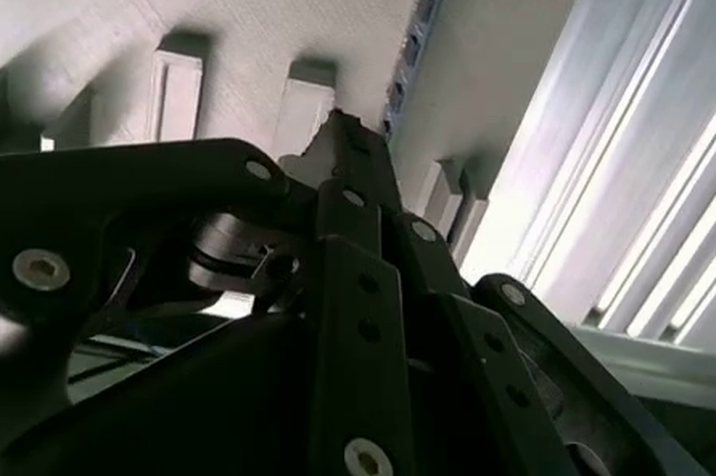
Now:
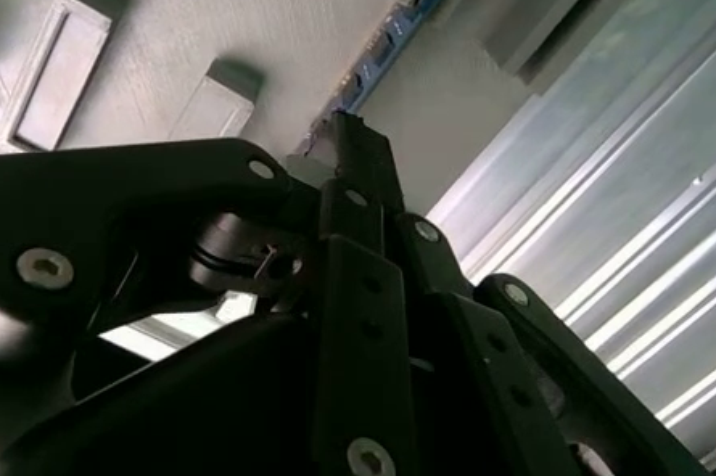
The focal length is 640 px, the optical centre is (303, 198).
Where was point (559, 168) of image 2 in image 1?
[624, 56]
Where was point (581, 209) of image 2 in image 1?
[659, 87]
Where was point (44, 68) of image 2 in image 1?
[161, 115]
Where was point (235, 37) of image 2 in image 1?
[303, 39]
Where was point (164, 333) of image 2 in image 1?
hidden
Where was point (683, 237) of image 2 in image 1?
out of view
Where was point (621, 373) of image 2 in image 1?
out of view
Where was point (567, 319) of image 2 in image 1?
[681, 193]
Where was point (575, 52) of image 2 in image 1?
out of view
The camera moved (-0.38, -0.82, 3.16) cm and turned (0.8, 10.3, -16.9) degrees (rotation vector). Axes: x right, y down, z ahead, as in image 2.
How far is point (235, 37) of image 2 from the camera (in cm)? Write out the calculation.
Same point in image 1: (303, 39)
Lens distortion: small
Corrected for the turn = (303, 39) rotated by (-0.8, -10.3, 16.9) degrees = (234, 37)
Parallax in x = 234 - 235 = -1 px, too small to triangulate
Depth ≈ 19.4 cm
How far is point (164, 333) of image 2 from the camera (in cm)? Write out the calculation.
Same point in image 1: hidden, so can't triangulate
Depth ≈ 26.8 cm
